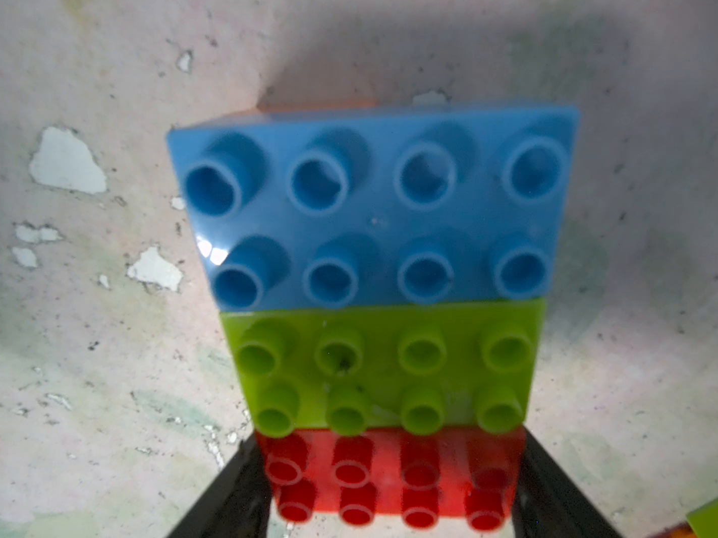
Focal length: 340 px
1. I need to know whether the red brick seen at (393, 482) is less than 3 centimetres from the hand's fingertips.
a: No b: Yes
b: Yes
